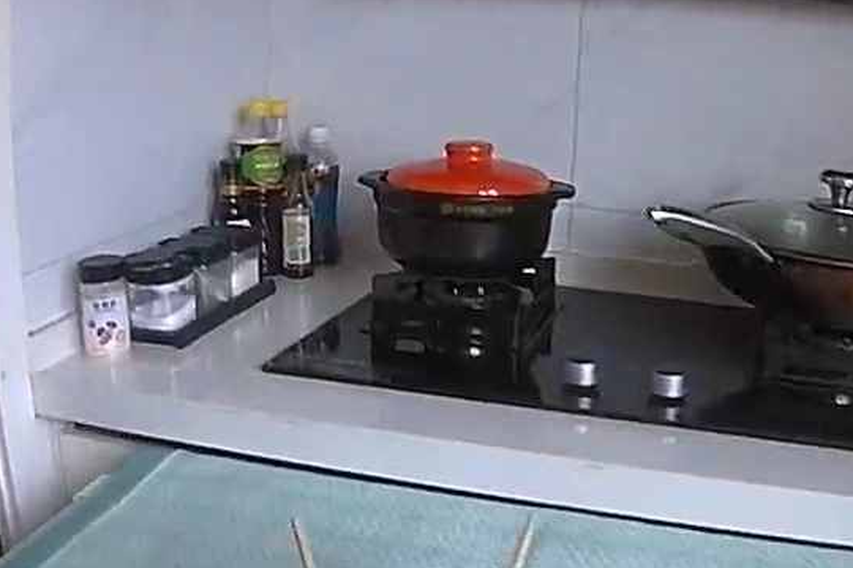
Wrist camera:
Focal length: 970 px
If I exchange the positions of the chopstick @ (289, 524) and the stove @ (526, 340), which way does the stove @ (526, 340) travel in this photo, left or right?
left
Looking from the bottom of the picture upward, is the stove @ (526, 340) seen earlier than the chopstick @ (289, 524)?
no
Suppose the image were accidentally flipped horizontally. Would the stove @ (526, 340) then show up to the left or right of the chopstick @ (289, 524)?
left
